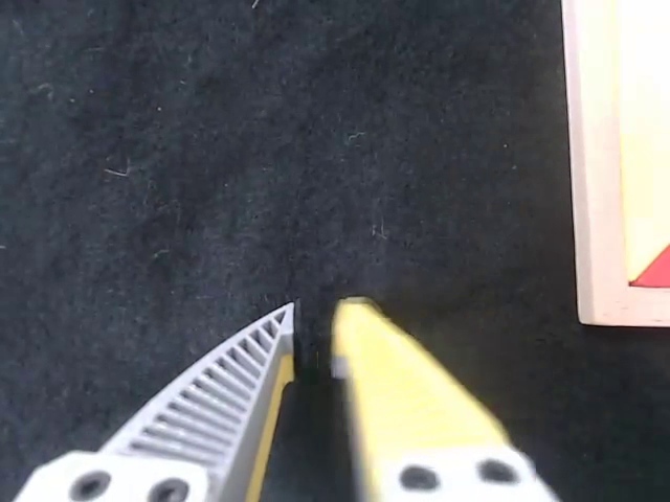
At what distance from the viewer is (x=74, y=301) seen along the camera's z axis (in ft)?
0.462

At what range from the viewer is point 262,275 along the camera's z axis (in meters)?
0.140

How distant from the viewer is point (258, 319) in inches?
5.39

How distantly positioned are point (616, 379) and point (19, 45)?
0.204 meters

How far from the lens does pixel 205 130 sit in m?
0.144

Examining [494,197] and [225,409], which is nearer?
[225,409]

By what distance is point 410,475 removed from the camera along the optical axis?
0.074m

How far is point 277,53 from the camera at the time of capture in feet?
0.479

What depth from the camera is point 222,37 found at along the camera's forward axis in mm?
147

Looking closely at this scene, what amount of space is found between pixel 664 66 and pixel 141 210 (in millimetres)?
161

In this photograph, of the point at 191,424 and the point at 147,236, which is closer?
the point at 191,424

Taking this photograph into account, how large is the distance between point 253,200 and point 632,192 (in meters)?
0.109

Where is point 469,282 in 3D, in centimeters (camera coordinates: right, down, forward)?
(4.2, 1.1, 13.7)

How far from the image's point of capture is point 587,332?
134 mm

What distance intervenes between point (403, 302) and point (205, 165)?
71mm

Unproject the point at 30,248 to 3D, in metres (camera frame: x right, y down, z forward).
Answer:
(-0.087, 0.001, 0.143)

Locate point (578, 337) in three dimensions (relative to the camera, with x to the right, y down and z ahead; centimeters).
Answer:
(7.1, 2.6, 13.4)

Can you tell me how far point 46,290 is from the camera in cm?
14.1

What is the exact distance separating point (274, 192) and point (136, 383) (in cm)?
6.8

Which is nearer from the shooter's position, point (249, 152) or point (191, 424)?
point (191, 424)
